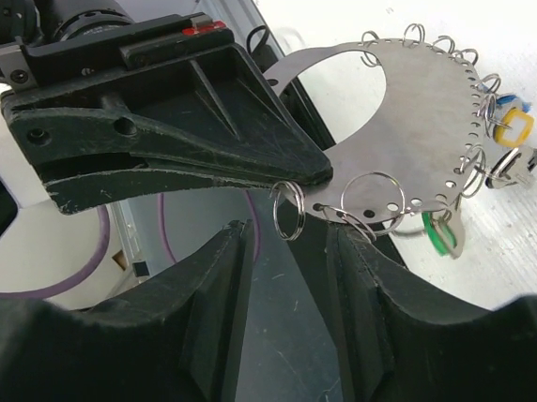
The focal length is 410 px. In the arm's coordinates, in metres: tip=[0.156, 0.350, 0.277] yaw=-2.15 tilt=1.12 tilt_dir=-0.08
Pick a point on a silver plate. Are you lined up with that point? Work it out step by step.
Silver plate: pixel (409, 144)
Spot straight below the gripper: (517, 206)
Offset right in the picture ≈ 0.020 m (measured in the arm's xy plane; from this camera angle, the point appears left of the landing spot)
Offset up in the picture ≈ 0.032 m
Picture right, in the arm's axes = (cos(yaw), sin(yaw)) = (cos(-2.15), sin(-2.15)) = (-0.547, -0.837)
Picture up, in the arm's axes = (-sin(yaw), cos(yaw)) = (0.837, -0.547)
Move = offset right · picture right + offset up · picture up = 0.020 · (-0.547, -0.837) + 0.032 · (0.837, -0.547) = (0.016, -0.034) m
Target = tip + move = (0.156, 0.350) + (0.016, -0.034) = (0.172, 0.316) m
Length of the move = √(0.016² + (-0.034)²) = 0.038 m
Lined up (within 0.02 m)? 0.038 ≥ 0.02, so no
